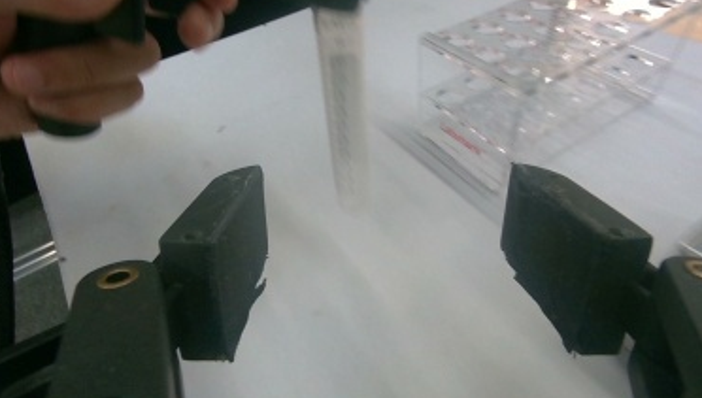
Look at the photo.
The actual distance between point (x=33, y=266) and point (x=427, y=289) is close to one hundred twenty-eight centimetres.
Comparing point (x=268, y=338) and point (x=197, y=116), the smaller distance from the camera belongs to point (x=268, y=338).
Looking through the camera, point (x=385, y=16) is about forty-three centimetres away.
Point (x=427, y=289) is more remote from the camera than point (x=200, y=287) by fourteen centimetres.
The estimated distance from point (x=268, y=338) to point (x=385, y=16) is thirty-six centimetres.
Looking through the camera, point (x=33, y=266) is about one hundred eleven centimetres away.
